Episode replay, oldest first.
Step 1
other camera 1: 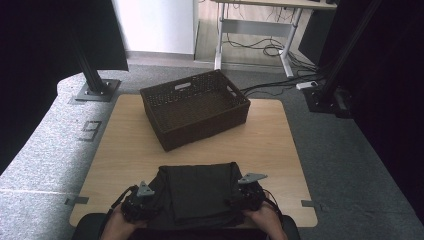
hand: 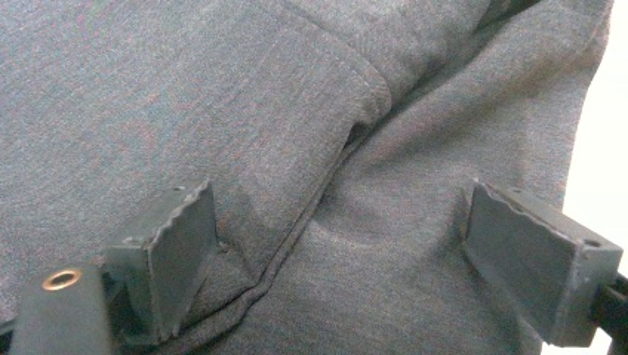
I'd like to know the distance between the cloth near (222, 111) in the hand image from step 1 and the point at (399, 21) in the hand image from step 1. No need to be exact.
7 centimetres

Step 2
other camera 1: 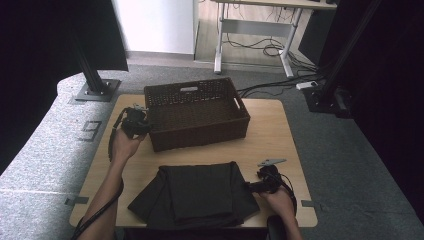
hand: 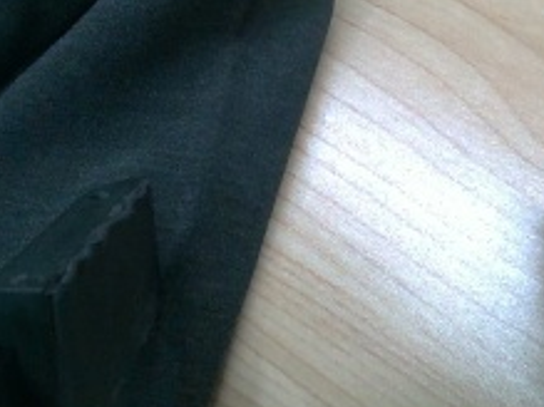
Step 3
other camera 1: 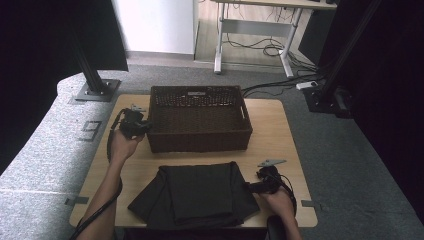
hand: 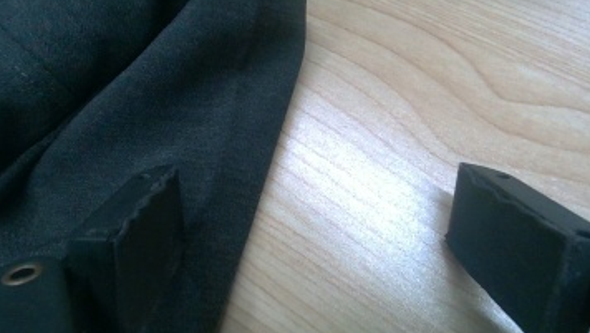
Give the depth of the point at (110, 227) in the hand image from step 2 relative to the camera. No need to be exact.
8 centimetres

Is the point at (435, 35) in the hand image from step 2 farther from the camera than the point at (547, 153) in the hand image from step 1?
Yes

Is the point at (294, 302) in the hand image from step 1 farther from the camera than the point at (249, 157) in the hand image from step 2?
No

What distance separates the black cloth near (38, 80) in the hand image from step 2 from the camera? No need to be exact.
11 centimetres

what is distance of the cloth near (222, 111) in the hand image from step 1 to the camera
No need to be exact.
11 centimetres

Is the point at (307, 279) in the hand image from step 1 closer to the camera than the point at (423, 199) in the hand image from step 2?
Yes

